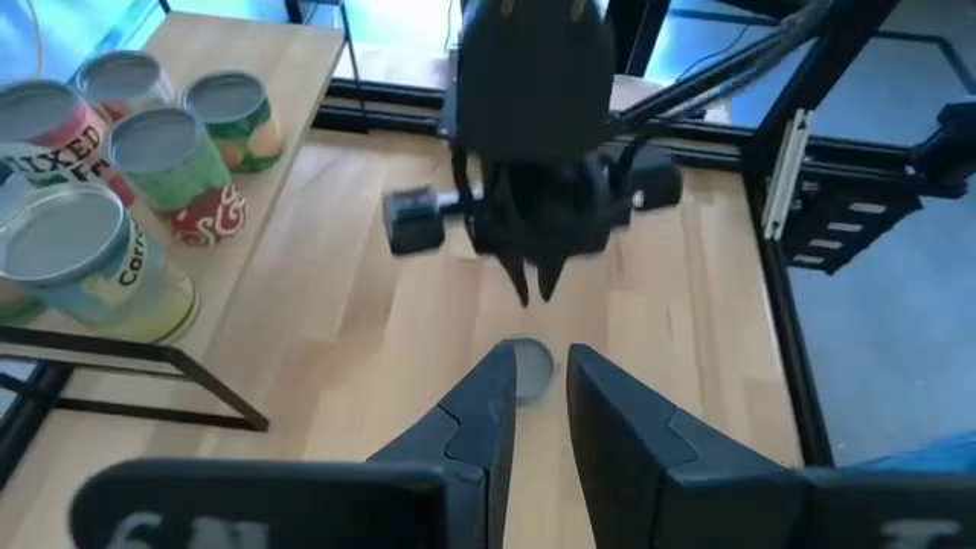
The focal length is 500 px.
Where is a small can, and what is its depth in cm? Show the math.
Location: (160, 151)
Endpoints: (148, 202), (214, 145)
Span in pixels = √((214 - 148)² + (202 - 145)²) = 87 px
Actual span ≈ 5.8 cm
Distance from the camera = focal length × actual span / span in pixels = 500 × 5.8 / 87 = 33.3 cm
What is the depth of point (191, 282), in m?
0.358
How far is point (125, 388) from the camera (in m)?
0.470
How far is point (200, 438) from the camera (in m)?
0.451
